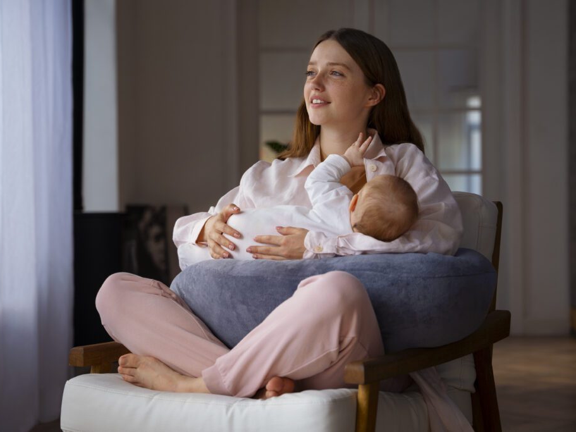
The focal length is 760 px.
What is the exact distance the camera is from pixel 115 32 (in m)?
4.59

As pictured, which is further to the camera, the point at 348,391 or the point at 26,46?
the point at 26,46

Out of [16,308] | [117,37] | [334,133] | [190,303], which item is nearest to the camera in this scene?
[190,303]

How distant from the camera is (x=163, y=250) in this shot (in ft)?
15.6

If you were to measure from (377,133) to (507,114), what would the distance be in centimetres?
336

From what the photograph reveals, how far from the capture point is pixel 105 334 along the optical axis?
3.49 metres

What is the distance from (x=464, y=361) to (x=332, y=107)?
82 cm

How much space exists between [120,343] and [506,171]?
4.05 metres

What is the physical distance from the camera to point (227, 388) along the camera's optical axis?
161 cm

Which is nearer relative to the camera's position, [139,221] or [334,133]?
[334,133]

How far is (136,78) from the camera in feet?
17.4

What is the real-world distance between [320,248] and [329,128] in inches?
24.1

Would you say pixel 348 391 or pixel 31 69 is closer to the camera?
pixel 348 391

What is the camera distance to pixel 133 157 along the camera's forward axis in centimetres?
520

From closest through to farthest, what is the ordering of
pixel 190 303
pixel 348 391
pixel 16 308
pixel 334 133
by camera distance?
pixel 348 391, pixel 190 303, pixel 334 133, pixel 16 308

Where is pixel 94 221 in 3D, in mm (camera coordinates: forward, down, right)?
(3547, 27, -907)

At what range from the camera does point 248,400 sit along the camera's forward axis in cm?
155

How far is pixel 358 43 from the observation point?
7.31 feet

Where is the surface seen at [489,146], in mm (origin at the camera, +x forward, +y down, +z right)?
(5542, -509, 1476)

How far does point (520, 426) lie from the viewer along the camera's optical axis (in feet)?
9.71

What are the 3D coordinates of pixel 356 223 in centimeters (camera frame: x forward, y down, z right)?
(176, 2, 16)

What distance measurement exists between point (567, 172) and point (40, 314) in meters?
3.77

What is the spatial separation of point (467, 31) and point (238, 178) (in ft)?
6.57
